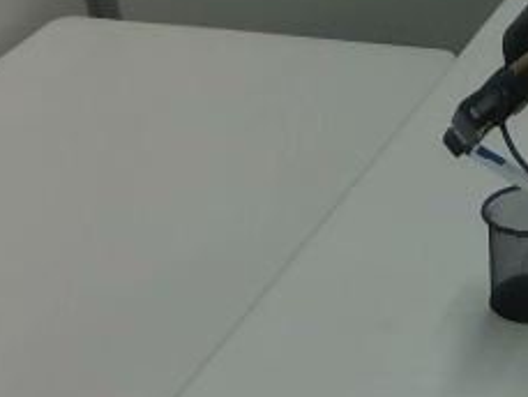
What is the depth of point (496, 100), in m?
1.161
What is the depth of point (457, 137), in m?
1.232
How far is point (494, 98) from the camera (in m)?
1.156
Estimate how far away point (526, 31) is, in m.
1.115
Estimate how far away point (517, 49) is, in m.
1.127
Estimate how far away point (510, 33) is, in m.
1.136
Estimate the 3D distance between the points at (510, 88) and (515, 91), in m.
0.005
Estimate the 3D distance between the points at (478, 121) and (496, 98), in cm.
2.5
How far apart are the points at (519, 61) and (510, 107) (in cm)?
5.9
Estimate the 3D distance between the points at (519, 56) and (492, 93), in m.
0.043
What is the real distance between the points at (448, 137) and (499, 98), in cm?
9.2
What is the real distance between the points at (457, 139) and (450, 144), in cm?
1.1
